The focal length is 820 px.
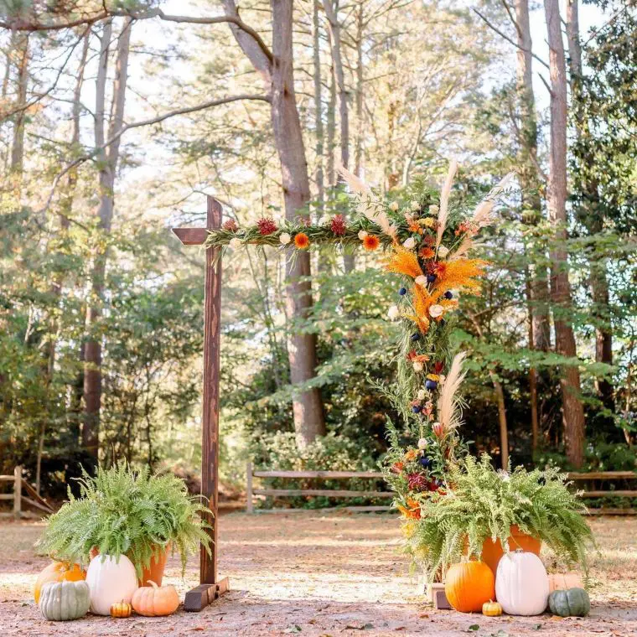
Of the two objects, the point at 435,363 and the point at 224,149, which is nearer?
the point at 435,363

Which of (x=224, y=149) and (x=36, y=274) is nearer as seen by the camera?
(x=36, y=274)

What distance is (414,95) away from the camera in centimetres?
1758

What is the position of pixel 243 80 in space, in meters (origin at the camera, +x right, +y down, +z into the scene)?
(-1.74, -5.51, 18.97)

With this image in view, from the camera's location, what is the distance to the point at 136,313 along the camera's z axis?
17.0 meters

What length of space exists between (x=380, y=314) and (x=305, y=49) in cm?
917

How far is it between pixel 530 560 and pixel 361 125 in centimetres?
1378

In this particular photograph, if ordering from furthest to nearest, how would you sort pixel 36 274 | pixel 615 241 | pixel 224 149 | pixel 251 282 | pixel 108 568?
pixel 251 282 > pixel 224 149 > pixel 36 274 > pixel 615 241 > pixel 108 568

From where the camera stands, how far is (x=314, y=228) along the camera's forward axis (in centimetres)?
632

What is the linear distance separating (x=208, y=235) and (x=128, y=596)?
2641 millimetres

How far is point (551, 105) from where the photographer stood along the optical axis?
43.4 ft

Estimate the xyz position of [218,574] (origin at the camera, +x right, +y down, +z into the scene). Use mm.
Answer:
(-890, 2276, 7270)

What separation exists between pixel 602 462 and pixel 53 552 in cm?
1014

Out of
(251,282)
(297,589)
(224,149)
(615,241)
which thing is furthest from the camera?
(251,282)

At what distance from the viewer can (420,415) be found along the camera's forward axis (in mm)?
6027

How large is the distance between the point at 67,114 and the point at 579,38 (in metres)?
11.1

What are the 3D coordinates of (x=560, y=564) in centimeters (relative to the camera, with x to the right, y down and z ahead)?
(217, 220, 732)

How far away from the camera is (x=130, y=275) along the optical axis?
1714 cm

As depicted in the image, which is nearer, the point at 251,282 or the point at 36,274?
the point at 36,274

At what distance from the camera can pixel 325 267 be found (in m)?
17.4

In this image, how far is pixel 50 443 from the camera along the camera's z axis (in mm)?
16266

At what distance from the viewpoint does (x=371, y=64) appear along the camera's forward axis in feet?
60.1

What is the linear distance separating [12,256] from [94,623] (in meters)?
8.95
